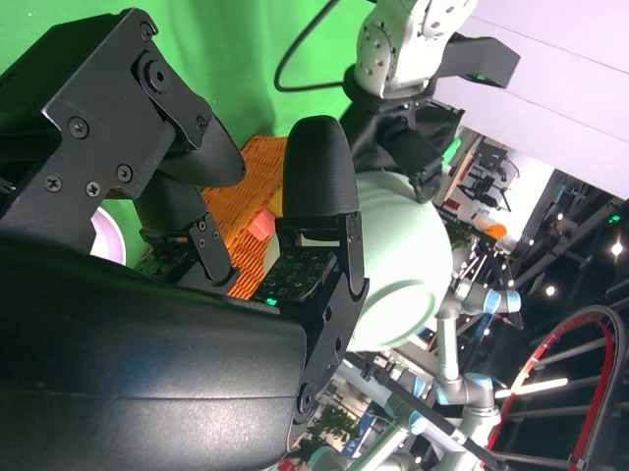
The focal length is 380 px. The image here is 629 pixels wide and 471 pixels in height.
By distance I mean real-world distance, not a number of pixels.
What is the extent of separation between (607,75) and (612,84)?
0.066 meters

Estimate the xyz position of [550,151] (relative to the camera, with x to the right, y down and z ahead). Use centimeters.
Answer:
(161.8, -58.5, 264.7)

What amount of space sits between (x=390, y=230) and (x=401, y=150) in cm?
7.6

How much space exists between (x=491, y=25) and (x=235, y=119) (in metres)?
2.463

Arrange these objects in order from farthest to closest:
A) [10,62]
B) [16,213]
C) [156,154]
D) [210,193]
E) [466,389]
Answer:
[466,389] > [210,193] > [10,62] > [156,154] > [16,213]

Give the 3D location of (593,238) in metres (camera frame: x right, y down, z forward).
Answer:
(3.792, 0.057, 5.234)

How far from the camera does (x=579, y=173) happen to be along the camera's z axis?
263.0 cm

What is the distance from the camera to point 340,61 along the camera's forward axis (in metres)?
0.572

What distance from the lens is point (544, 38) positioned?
2167 millimetres

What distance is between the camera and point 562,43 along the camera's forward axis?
2128 millimetres

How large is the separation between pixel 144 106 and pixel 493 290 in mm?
1299

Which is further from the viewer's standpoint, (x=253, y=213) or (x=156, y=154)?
(x=253, y=213)

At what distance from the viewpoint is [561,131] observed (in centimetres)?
249.8

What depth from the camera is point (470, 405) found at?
1.614 metres

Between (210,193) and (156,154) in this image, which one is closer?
(156,154)

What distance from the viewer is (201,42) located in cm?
33.4

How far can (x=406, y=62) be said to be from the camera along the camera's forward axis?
12.55 inches

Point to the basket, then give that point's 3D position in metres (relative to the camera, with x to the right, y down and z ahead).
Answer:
(247, 210), at (-0.074, -0.025, 0.387)
